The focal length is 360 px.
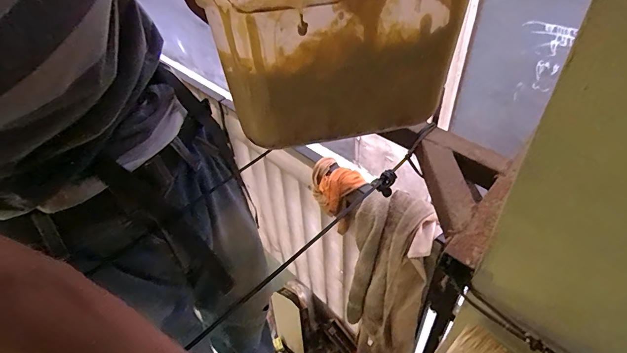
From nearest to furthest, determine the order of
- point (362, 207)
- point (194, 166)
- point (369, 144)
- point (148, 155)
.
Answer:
point (148, 155)
point (194, 166)
point (362, 207)
point (369, 144)

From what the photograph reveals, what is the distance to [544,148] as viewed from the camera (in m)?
0.250

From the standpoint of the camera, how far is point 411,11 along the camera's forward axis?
161 millimetres

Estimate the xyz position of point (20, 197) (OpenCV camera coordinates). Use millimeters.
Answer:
(-270, 19, 333)

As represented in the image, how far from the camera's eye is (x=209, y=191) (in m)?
0.536

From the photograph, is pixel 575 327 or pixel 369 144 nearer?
pixel 575 327

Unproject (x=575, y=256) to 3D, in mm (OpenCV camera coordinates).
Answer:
(206, 63, 283)

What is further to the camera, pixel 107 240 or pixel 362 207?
pixel 362 207

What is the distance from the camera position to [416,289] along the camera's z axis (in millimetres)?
1021

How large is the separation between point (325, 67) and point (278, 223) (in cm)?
139.6

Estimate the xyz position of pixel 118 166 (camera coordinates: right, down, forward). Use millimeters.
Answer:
(-214, -11, 396)

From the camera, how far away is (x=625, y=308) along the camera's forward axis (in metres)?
0.277

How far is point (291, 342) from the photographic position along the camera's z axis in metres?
1.694

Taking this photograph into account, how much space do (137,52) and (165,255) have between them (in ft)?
0.857

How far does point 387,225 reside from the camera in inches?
35.05

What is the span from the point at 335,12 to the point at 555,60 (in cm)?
197.6

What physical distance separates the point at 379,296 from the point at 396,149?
2.046 metres

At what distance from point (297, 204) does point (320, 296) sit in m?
0.561

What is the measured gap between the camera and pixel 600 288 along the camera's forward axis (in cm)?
28.2

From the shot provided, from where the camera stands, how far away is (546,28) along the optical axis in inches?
65.50

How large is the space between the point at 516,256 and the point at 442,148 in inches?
8.29

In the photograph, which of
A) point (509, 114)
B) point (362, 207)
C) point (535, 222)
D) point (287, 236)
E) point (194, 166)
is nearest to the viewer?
point (535, 222)

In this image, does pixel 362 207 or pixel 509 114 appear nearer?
pixel 362 207
